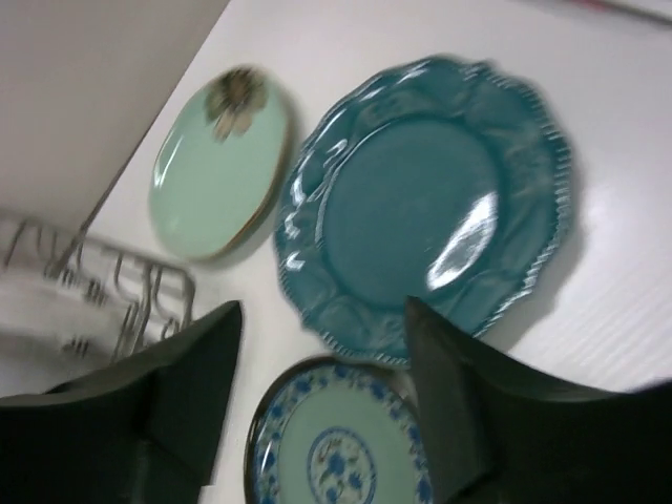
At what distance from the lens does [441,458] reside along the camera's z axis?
3.86 inches

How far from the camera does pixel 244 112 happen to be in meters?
0.398

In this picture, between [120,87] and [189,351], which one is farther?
[120,87]

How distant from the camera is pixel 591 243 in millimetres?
215

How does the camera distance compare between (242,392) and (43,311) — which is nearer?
(242,392)

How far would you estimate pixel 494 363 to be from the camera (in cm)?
8.6

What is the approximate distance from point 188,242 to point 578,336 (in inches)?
13.28

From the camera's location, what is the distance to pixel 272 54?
42.0cm

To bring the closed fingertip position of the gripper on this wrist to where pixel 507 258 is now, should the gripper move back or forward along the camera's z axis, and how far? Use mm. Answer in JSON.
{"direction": "forward", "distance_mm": 75}

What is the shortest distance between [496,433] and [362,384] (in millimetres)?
200

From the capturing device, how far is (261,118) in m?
0.376

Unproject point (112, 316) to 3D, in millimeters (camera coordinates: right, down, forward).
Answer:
(-228, 62, 417)

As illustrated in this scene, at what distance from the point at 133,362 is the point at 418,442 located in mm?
184

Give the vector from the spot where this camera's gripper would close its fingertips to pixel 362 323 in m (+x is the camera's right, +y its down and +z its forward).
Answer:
(0.021, 0.025, 0.117)

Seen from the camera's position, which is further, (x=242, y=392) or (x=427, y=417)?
(x=242, y=392)

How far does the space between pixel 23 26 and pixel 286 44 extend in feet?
0.948

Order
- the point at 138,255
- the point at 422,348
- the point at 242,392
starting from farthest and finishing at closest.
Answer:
the point at 138,255 → the point at 242,392 → the point at 422,348

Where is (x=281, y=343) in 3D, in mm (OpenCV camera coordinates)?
(-43, 68, 318)

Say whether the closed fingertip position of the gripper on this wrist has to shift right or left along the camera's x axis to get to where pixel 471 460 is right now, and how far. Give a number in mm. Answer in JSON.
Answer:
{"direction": "right", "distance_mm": 30}

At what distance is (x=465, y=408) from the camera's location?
7.9 cm

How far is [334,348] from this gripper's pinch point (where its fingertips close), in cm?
12.1

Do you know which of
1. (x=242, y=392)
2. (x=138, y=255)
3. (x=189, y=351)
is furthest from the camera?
(x=138, y=255)

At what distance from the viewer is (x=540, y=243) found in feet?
0.694

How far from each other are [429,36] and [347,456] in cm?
30.2

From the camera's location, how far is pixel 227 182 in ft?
1.297

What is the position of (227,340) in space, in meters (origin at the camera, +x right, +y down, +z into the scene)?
(-0.033, 0.026, 0.125)

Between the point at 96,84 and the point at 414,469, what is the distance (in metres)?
0.551
